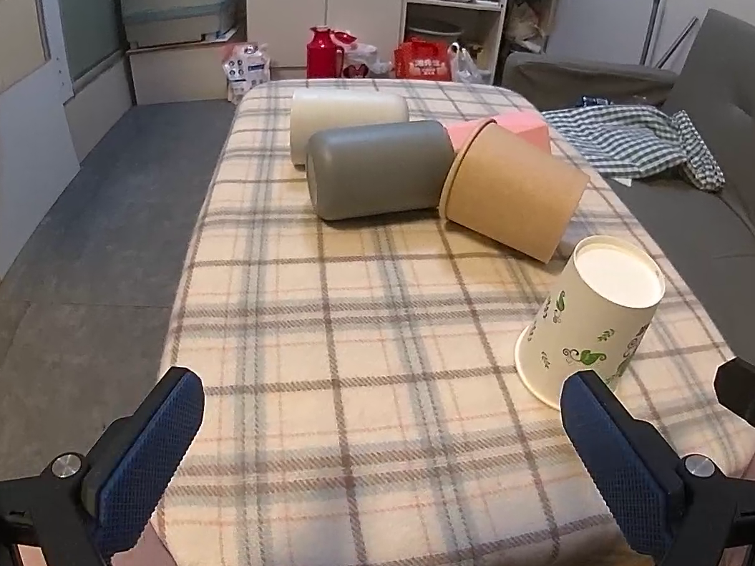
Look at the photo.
If the image were rotated by two quarter turns, would the printed paper cup at 597,312 sit on the left or right?
A) left
B) right
-> A)
Suppose the image is cut in two down the middle and only the left piece is saved. Is the brown paper cup at 506,189 in the saved piece?
A) no
B) yes
-> A)
Moving a pointer rightward across the image, is the grey cup at 383,167 reached after the brown paper cup at 506,189?
A) no
B) yes
-> A)
If someone denied that the brown paper cup at 506,189 is nearer the camera than the printed paper cup at 597,312, would they be right or wrong?
A) wrong
B) right
-> B)
To get the grey cup at 383,167 sliding toward the printed paper cup at 597,312, which side of it do I hit, right or left, camera view?
A) right
B) left
-> B)
